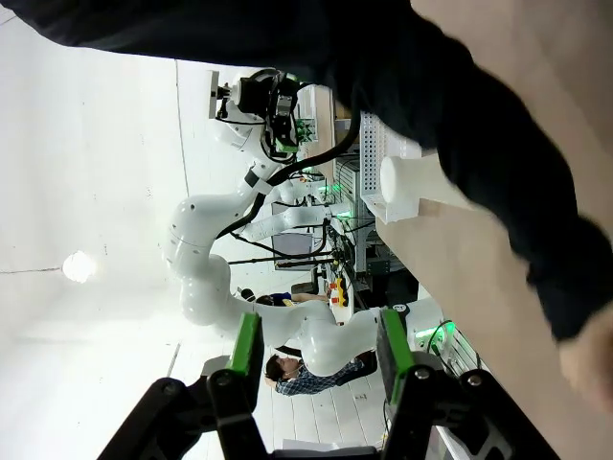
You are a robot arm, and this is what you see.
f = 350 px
**Question:** Say the depth of the surface at (593,112). Give it in feet.
**Answer:** 0.8 ft

**Question:** distance camera the surface at (36,147)
Give it in feet.
**Answer:** 11.5 ft

**Question:** What is the true 3D distance from the surface at (44,241) to the surface at (62,194), in feet?
**Answer:** 2.6 ft

**Question:** Identify whichever of the surface at (62,194) and the surface at (363,402) lies farther from the camera.
**Answer:** the surface at (62,194)

**Question:** Please tell me the depth of the surface at (21,278) as seen from the camera. Give it in feet.
**Answer:** 12.4 ft

